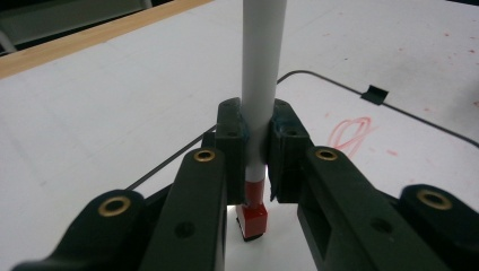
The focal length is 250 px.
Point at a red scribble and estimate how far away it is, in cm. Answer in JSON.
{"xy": [353, 129], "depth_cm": 17.9}
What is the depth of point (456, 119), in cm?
19.2
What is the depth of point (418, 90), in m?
0.22
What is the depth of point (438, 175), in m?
0.15
